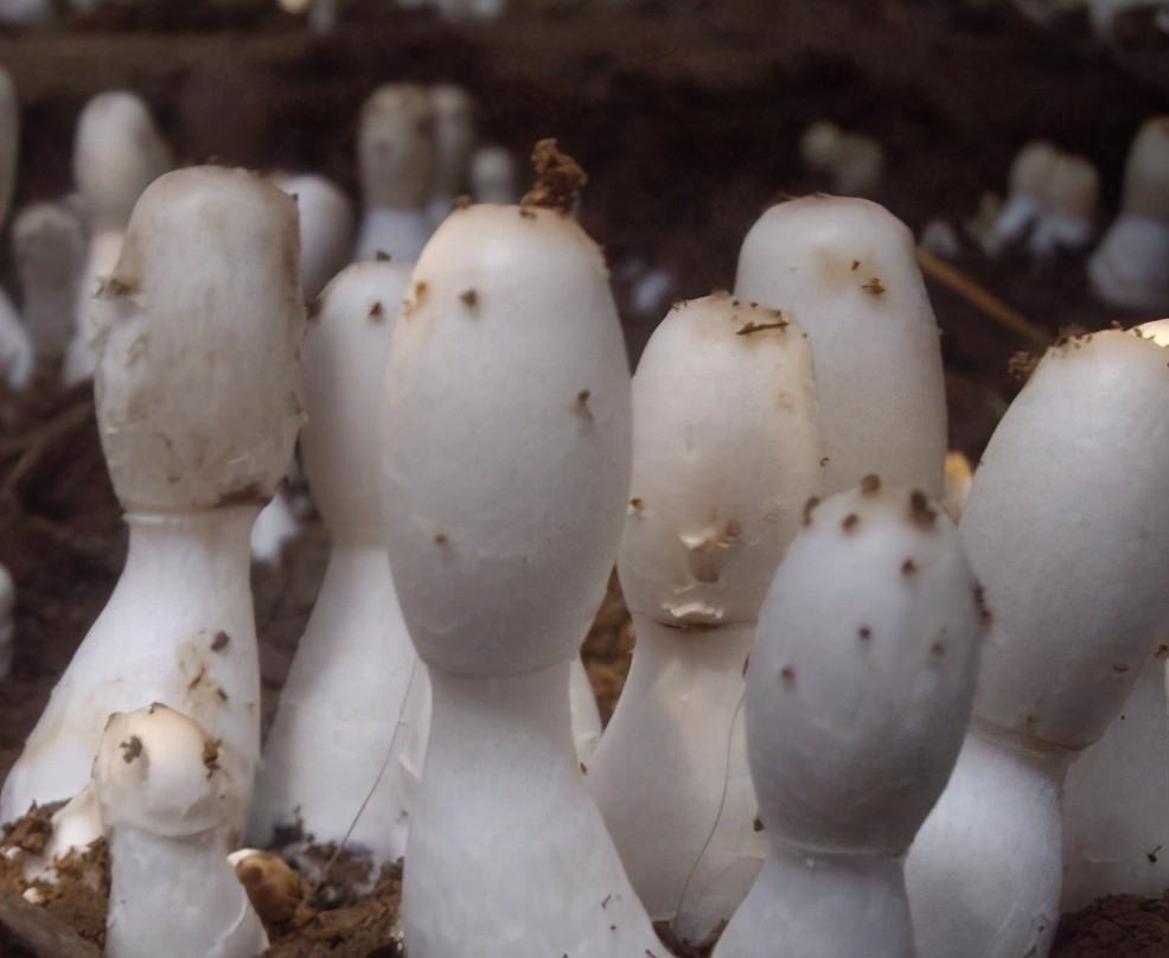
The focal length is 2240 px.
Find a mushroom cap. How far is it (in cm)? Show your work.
Pixel: (504, 441)
Edges: (497, 672), (515, 206)
Size in pixels = sqrt((515 - 497)**2 + (672 - 206)**2) = 466 px
Real size ~ 6.5 cm
Distance from the camera = focal length * real size / size in pixels = 2240 * 6.5 / 466 = 31.2 cm
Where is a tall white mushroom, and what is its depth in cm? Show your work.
Pixel: (703, 596)
Edges: (675, 928), (732, 298)
Size in pixels = sqrt((732 - 675)**2 + (928 - 298)**2) = 633 px
Real size ~ 9.9 cm
Distance from the camera = focal length * real size / size in pixels = 2240 * 9.9 / 633 = 35.0 cm
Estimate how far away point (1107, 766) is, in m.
0.366
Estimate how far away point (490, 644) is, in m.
0.316
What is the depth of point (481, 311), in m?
0.306
